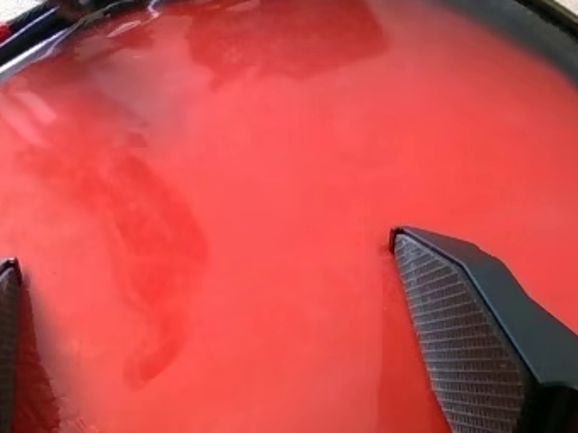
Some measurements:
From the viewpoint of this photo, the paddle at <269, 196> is 149 mm away.
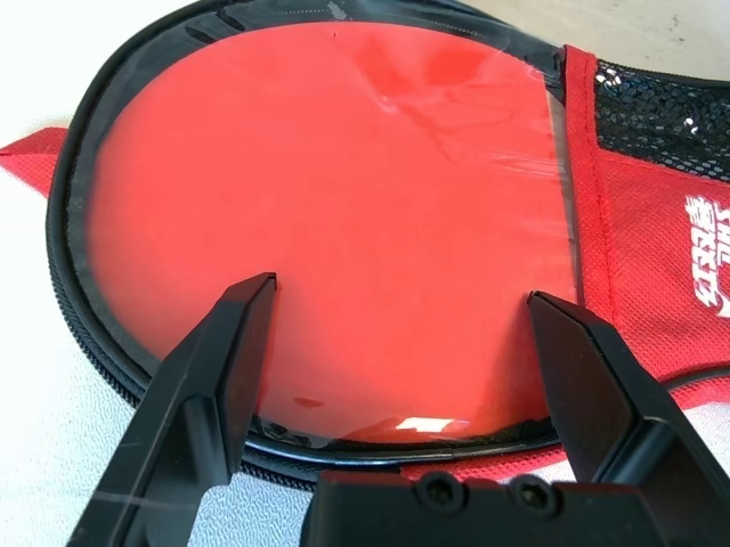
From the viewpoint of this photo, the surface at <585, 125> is 168 mm away.
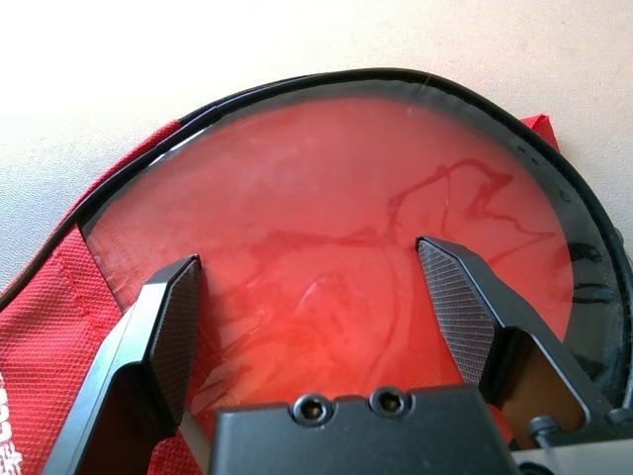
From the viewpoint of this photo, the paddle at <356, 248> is 127 mm away.
